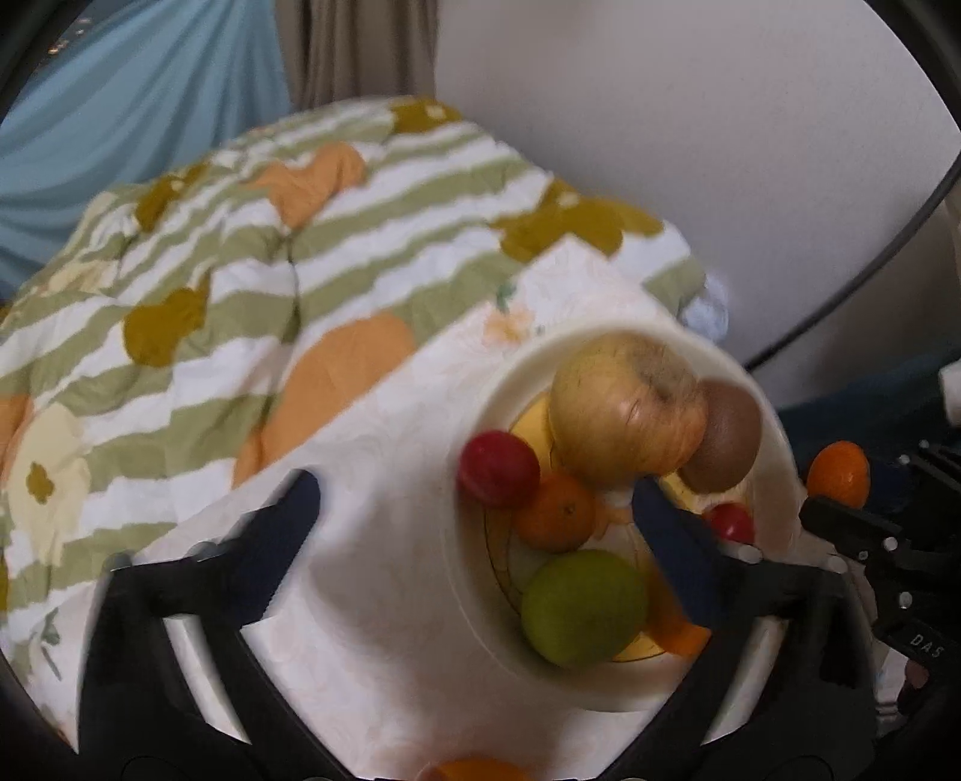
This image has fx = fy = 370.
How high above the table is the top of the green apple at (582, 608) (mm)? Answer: Around 55 millimeters
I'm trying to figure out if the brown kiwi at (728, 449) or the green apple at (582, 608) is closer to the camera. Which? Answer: The green apple
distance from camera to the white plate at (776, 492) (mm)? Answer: Around 154 millimeters
